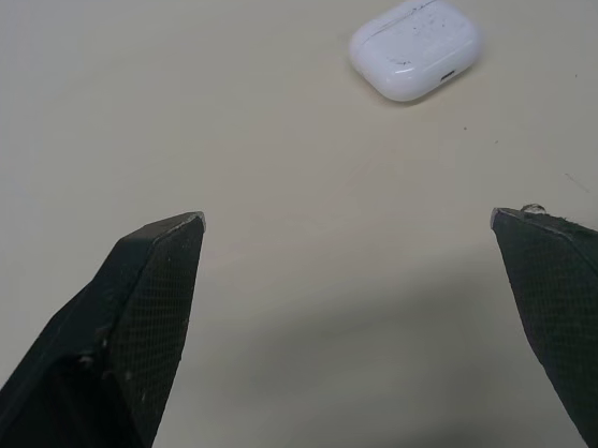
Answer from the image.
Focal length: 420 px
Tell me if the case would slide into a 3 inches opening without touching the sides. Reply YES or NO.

YES

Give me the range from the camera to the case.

Roughly 6.3 inches.

